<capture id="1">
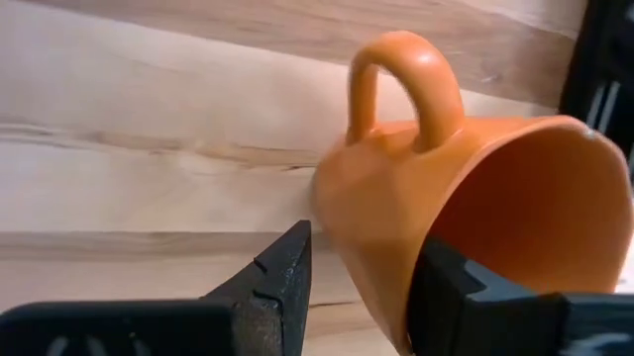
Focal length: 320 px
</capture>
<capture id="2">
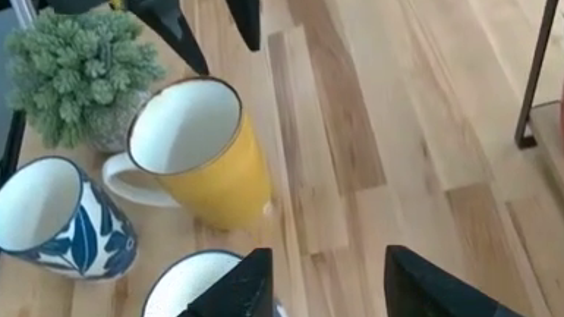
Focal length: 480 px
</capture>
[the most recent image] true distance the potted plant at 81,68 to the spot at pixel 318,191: 24 cm
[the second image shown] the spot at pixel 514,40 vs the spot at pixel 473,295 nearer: the spot at pixel 473,295
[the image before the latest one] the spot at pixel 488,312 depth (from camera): 5 cm
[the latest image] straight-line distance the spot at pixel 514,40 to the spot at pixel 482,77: 5 cm
